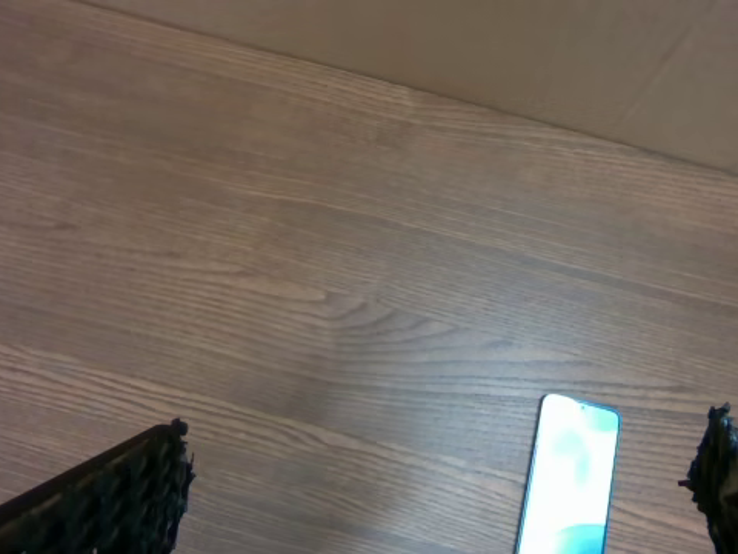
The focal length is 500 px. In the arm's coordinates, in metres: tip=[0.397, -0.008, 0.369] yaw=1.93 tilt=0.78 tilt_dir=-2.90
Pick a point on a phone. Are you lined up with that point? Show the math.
Phone: at (577, 433)
Spot straight below the gripper: (377, 444)
Error right in the picture ≈ 0.185 m
Error up in the picture ≈ 0.011 m
Picture right, in the arm's axes = (cos(yaw), sin(yaw)) = (cos(1.93), sin(1.93)) = (-0.352, 0.936)
Picture up, in the arm's axes = (-sin(yaw), cos(yaw)) = (-0.936, -0.352)
Move = error right × picture right + error up × picture up = 0.185 × (-0.352, 0.936) + 0.011 × (-0.936, -0.352) = (-0.075, 0.169) m
Goal = tip + move = (0.397, -0.008) + (-0.075, 0.169) = (0.322, 0.161) m
Length of the move = √((-0.075)² + 0.169²) = 0.185 m
Lined up (within 0.02 m)? 0.185 ≥ 0.02, so no
